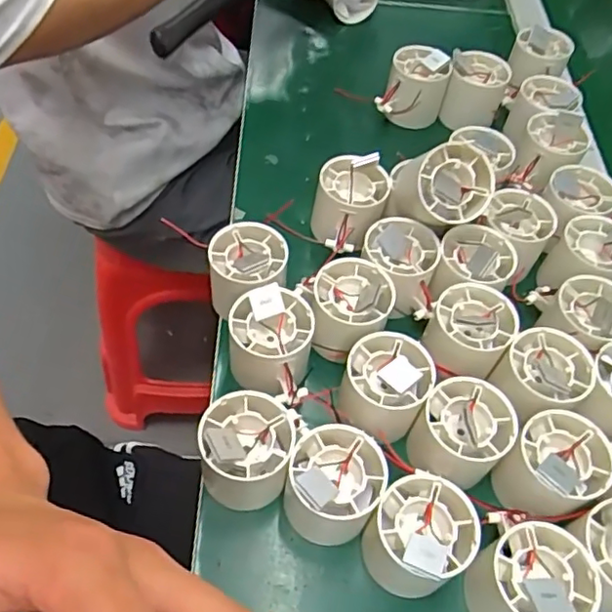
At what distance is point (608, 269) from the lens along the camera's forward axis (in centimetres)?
43.7

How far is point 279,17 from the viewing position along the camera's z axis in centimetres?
68.3

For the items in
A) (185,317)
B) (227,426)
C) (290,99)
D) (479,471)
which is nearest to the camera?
(227,426)

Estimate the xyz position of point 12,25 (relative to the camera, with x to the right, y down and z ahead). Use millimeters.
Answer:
(-210, -199, 435)

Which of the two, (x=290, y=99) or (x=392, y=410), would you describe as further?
(x=290, y=99)

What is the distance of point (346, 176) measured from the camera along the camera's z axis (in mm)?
473

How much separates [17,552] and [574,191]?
459mm

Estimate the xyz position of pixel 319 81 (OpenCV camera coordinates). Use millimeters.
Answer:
(13, -224, 615)

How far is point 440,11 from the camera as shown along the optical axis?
72.5cm

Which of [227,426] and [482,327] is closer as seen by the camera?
[227,426]

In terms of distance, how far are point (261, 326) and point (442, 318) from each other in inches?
4.75

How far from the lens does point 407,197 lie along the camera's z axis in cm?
43.9

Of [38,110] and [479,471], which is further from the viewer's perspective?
[38,110]

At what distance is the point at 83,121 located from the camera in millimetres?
671

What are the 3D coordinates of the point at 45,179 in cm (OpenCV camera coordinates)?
(-31.7, -15.4, 73.5)

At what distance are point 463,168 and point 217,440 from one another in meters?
0.246

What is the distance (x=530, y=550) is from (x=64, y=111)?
0.622 m

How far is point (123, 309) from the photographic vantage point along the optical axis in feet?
2.974

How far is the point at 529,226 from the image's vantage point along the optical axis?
46.3 centimetres

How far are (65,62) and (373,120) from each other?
12.09 inches

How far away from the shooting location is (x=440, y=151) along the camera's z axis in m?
0.411

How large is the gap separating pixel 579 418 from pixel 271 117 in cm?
39.0

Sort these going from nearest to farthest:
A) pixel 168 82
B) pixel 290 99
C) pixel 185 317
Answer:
pixel 290 99
pixel 168 82
pixel 185 317
